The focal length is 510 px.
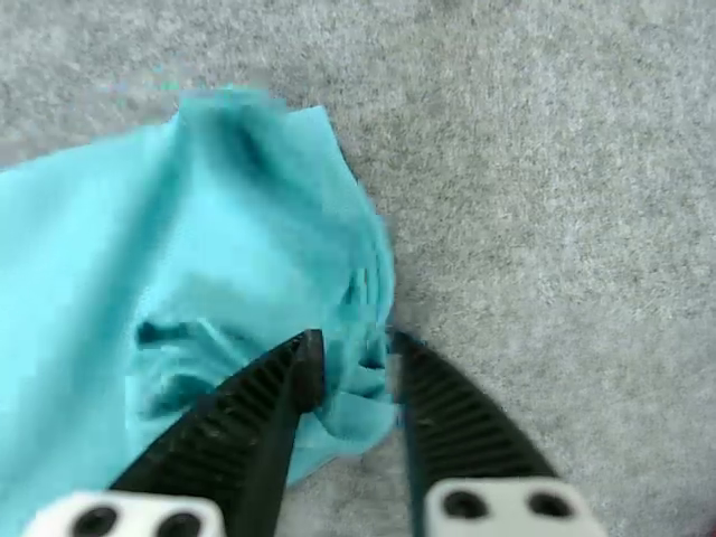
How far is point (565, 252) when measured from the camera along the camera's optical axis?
0.217m

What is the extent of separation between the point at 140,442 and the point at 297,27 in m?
0.153

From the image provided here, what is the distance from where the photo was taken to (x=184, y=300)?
0.161 metres

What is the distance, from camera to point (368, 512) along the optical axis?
187 mm

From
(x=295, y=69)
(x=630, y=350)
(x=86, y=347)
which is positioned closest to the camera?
(x=86, y=347)

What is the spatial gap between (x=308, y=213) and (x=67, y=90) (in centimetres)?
8.9

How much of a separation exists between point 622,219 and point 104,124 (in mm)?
211

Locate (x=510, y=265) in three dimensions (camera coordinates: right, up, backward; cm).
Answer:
(6.8, -0.1, -21.0)

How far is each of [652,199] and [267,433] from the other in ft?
0.700

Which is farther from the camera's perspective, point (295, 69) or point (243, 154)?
point (295, 69)

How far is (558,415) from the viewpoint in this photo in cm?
21.2

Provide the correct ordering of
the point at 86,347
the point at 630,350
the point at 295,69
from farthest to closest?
1. the point at 630,350
2. the point at 295,69
3. the point at 86,347

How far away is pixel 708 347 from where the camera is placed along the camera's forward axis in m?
0.235

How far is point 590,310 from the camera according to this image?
219 millimetres

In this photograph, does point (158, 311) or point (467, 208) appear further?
point (467, 208)

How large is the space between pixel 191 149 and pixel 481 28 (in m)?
0.130

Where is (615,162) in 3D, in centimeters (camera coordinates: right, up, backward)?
(11.9, 4.4, -22.5)

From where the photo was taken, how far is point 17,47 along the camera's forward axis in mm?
165

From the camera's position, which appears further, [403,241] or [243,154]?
[403,241]

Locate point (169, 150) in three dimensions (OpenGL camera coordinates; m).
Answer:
(-0.055, 0.035, -0.160)

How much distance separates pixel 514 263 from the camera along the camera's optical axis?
21.0 cm

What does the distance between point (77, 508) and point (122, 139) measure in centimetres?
12.1

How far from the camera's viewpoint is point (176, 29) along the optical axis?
178 millimetres
